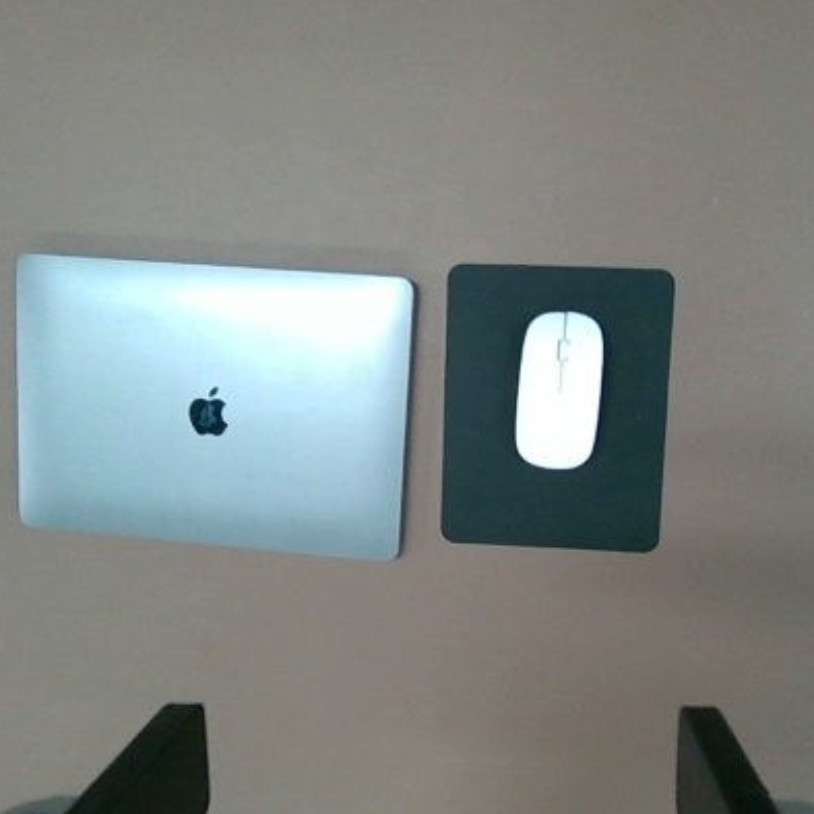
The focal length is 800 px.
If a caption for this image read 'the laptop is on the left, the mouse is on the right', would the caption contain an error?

No

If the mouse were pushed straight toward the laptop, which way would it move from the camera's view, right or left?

Left

